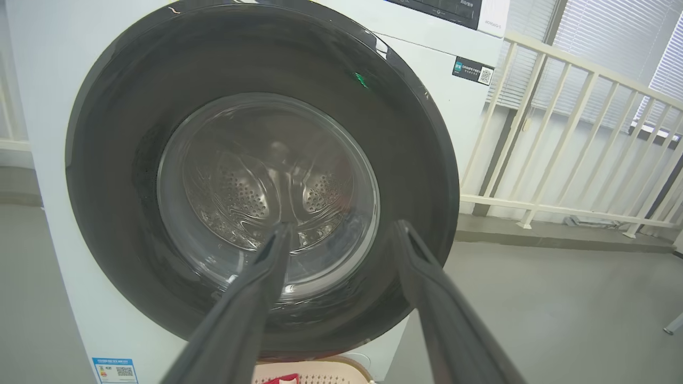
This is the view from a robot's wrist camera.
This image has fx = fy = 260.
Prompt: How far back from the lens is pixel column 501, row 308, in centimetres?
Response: 112.0

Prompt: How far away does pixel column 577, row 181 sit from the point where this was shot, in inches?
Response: 64.3

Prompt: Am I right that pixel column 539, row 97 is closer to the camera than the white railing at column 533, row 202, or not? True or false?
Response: True.

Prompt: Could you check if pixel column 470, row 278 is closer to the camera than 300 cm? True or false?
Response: True.

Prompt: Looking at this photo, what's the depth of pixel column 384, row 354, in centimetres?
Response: 54.5

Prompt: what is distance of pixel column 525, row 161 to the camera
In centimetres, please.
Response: 153.2

